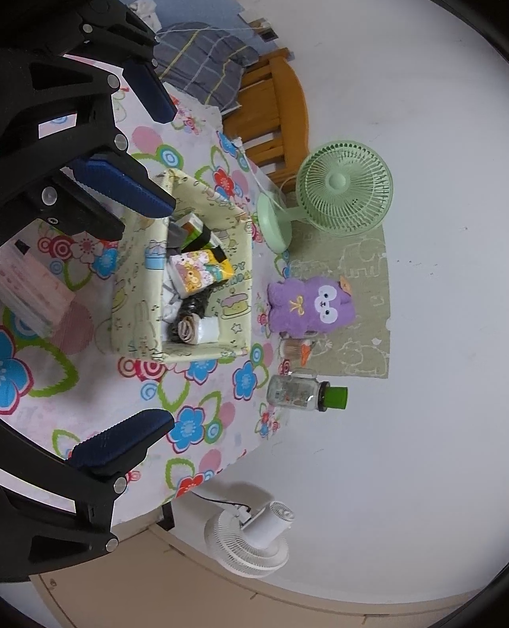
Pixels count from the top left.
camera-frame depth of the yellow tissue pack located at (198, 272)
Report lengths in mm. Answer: 277 mm
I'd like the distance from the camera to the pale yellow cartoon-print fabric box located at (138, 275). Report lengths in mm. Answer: 209 mm
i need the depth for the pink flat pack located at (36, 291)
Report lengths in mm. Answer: 156 mm
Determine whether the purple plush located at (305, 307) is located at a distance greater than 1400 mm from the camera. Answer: No
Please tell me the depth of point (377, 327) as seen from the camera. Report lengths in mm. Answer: 573 mm
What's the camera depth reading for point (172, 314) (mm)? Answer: 286 mm
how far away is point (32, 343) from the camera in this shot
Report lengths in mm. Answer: 163 mm
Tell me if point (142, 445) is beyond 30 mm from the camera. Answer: Yes
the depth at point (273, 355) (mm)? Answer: 597 mm
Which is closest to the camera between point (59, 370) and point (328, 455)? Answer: Point (59, 370)
